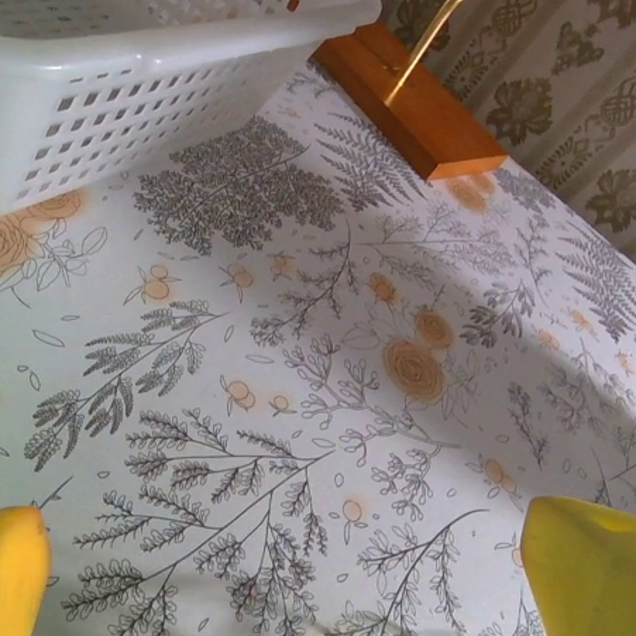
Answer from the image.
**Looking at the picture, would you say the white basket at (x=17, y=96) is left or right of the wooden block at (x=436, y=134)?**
left

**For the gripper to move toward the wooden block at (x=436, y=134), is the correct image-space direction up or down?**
up

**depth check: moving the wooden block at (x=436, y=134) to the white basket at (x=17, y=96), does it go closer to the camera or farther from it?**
closer

